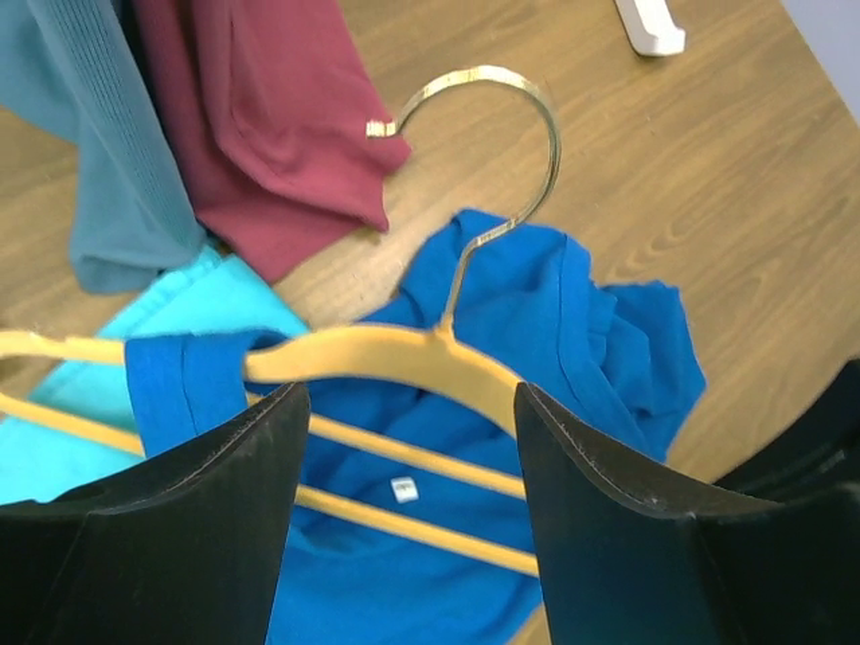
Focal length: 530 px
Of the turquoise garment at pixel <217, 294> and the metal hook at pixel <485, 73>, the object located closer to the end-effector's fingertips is the turquoise garment.
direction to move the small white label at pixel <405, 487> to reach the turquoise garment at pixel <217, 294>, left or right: left
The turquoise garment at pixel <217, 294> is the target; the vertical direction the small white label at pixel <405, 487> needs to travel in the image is up.
